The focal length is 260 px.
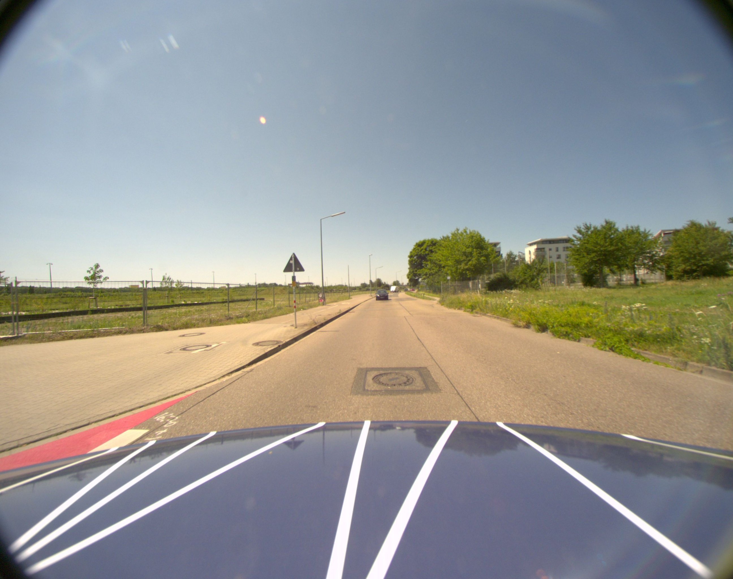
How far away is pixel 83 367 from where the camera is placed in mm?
5748

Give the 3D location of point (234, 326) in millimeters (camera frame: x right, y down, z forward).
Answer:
(-6005, 1553, 11581)

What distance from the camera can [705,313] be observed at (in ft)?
32.3

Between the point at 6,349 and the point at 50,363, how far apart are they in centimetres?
396

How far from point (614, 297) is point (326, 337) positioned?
857 inches

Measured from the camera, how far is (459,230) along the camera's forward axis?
119 feet

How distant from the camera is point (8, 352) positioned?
25.0 ft

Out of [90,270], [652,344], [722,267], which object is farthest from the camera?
[722,267]

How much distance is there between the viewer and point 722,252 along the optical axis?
113 feet

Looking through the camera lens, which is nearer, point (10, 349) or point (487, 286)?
point (10, 349)

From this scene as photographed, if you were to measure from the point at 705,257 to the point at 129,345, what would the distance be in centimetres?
6173

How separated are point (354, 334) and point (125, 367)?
20.3 ft

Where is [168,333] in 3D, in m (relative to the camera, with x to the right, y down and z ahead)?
(-7.90, 1.62, 10.17)

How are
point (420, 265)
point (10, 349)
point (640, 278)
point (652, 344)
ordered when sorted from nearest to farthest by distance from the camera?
point (652, 344)
point (10, 349)
point (640, 278)
point (420, 265)

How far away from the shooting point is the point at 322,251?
2471 centimetres

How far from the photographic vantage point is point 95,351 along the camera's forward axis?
746cm

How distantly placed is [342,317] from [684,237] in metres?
54.7

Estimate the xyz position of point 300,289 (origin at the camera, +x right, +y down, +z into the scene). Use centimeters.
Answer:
(-712, -36, 2720)

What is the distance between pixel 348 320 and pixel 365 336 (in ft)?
16.3

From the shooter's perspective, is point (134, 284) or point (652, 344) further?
point (134, 284)

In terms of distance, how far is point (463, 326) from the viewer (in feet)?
34.6

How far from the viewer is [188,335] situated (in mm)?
9608

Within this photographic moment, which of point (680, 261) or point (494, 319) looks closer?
point (494, 319)
